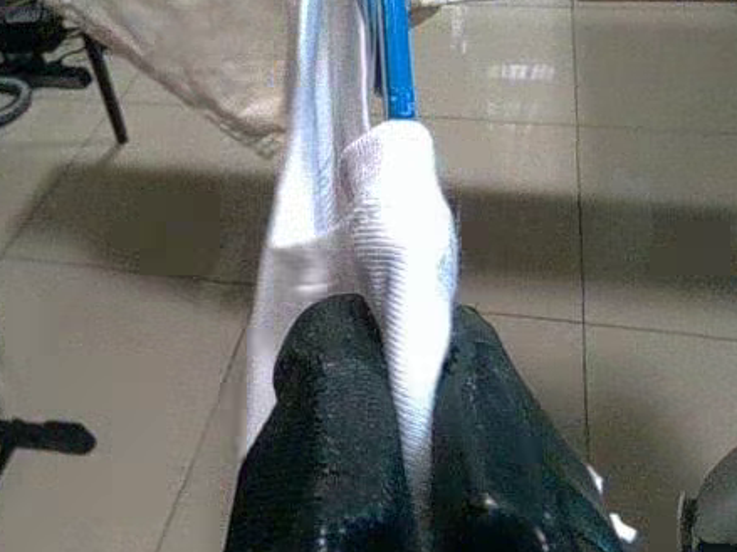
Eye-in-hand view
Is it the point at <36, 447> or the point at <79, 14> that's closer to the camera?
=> The point at <79, 14>, it seems.
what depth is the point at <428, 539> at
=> Close to 65 millimeters.
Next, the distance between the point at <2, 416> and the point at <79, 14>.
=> Best guess: 751 millimeters.
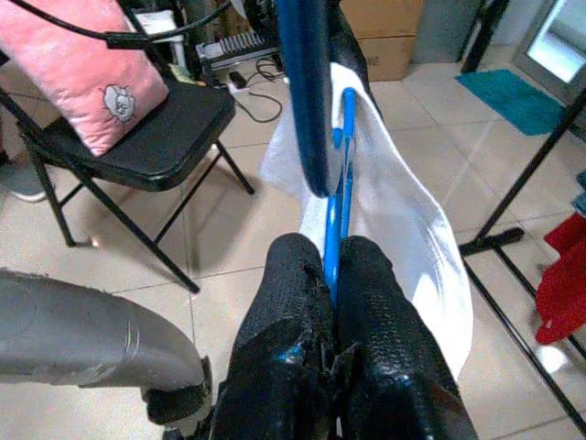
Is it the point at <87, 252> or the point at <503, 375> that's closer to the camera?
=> The point at <503, 375>, it seems.
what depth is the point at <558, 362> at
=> Close to 936 millimeters.
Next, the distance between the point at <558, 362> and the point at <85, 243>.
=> Best guess: 1355 millimeters.
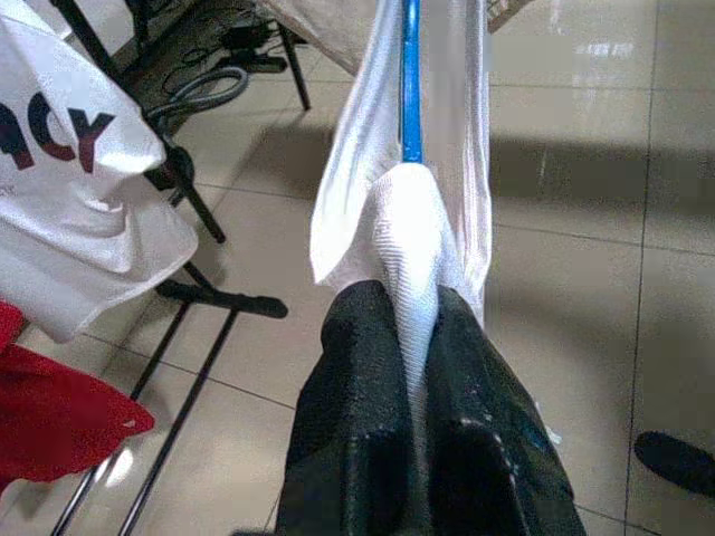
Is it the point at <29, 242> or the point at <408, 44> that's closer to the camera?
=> The point at <408, 44>, it seems.
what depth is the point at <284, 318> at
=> Close to 1044 millimeters.
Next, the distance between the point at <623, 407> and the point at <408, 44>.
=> Best guess: 880 millimeters.
